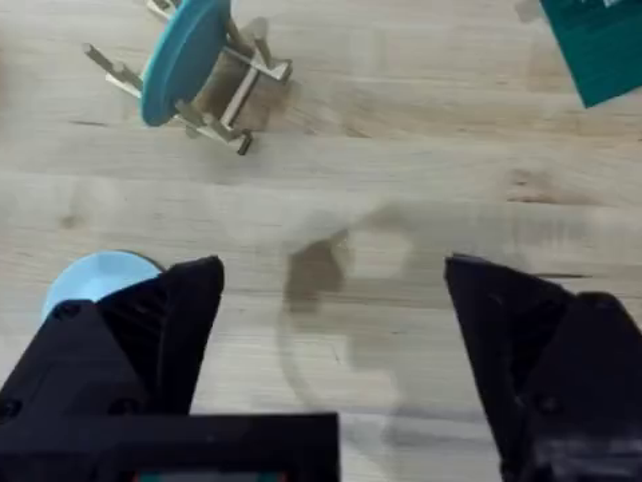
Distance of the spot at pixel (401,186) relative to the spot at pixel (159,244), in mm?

About 206 mm

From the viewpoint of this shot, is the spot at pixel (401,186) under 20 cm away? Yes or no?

No

